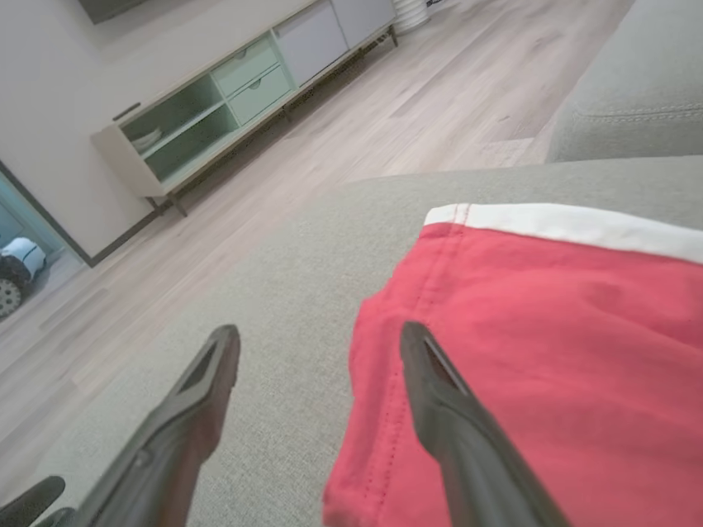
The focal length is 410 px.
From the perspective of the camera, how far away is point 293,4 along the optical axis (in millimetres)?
2656

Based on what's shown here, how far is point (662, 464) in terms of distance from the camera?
0.097 m

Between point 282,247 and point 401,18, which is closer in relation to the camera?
point 282,247

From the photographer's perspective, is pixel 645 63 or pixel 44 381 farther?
pixel 44 381

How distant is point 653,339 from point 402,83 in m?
2.235

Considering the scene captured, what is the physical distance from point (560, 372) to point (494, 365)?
0.018 meters

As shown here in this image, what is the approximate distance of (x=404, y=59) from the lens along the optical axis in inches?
99.67

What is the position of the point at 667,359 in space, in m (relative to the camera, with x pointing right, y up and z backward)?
(0.084, -0.026, -0.113)

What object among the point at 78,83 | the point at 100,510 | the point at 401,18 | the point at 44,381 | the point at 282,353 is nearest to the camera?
the point at 100,510

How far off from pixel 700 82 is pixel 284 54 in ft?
7.322

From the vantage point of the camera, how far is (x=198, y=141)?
214.2 centimetres

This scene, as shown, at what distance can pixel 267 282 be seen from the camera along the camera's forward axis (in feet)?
1.206

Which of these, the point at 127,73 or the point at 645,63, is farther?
the point at 127,73

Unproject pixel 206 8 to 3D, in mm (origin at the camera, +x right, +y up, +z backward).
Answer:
(-792, 1383, -2257)

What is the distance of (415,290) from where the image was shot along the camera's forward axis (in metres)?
0.157

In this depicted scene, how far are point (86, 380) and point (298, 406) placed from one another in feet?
4.001

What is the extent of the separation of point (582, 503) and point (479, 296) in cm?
6.7

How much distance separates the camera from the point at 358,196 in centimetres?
44.9

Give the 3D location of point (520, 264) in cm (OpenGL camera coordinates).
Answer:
(6.1, -0.1, -15.4)

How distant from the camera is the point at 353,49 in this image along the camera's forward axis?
104.43 inches

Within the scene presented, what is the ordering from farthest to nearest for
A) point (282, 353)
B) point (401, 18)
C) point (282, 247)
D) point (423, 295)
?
1. point (401, 18)
2. point (282, 247)
3. point (282, 353)
4. point (423, 295)

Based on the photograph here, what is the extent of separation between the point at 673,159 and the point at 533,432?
26.7 centimetres

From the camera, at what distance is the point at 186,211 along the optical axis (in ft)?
6.713
